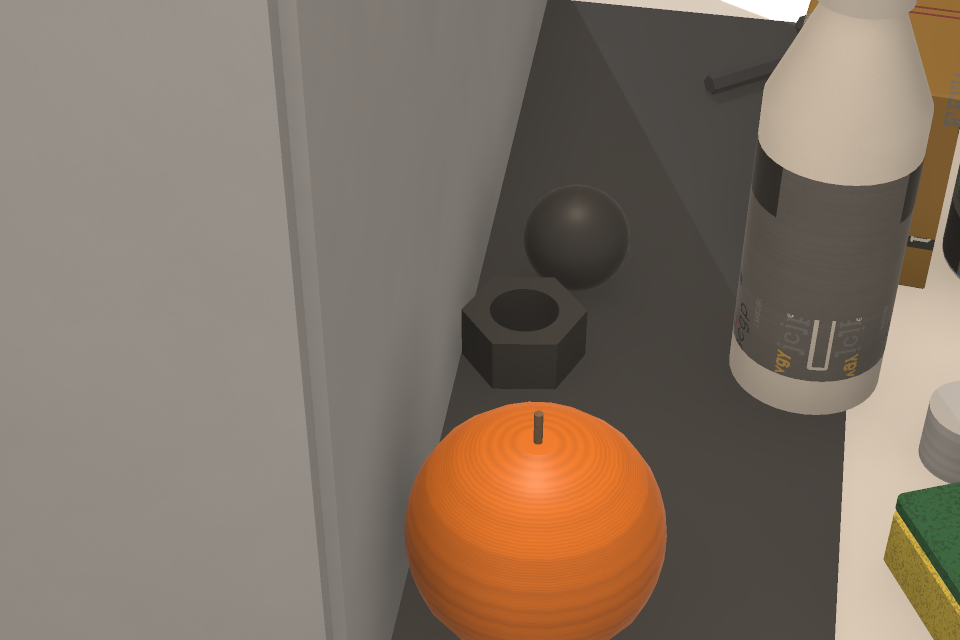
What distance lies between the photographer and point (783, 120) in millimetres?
478

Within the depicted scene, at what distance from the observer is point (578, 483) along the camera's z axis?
0.415 metres

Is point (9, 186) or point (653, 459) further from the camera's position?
point (653, 459)

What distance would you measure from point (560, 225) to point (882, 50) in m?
0.145

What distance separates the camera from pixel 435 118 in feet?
1.485

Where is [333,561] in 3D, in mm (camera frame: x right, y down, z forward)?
(-35, 57, 369)

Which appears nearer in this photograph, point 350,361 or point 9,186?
point 9,186

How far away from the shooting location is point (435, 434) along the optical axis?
1.684 ft

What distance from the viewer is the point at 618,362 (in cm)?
55.8

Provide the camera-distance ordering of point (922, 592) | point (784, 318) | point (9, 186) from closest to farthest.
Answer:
point (9, 186) → point (922, 592) → point (784, 318)

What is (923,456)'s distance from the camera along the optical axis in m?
0.517

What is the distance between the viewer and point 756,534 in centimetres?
49.1

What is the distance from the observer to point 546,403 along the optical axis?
0.445 meters

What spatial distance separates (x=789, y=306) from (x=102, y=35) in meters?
0.289

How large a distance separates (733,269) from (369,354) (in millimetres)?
255

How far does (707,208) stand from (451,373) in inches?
6.06

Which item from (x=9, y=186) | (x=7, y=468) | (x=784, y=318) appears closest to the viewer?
(x=9, y=186)

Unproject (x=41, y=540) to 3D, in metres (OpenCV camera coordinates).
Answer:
(-0.104, 0.052, 0.370)

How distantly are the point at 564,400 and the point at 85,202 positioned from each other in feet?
0.865

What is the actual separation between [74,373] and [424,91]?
140 millimetres

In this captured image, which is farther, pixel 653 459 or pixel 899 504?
pixel 653 459

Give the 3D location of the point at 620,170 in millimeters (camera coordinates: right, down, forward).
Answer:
(59, -63, 658)

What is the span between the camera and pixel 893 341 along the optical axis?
1.869ft
